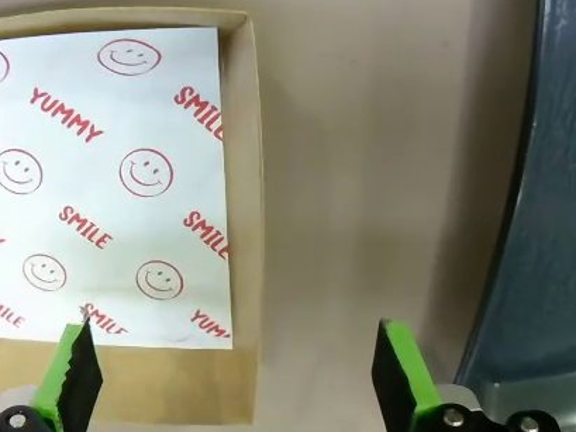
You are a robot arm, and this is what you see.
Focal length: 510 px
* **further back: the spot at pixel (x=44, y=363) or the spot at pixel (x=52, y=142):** the spot at pixel (x=44, y=363)
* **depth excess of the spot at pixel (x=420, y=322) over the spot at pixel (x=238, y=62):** 5.6 centimetres
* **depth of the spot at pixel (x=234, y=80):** 15.1 centimetres
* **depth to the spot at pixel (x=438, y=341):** 20.9 centimetres
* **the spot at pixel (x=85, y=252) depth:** 17.6 centimetres
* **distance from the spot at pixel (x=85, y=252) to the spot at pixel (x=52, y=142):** 4.5 centimetres
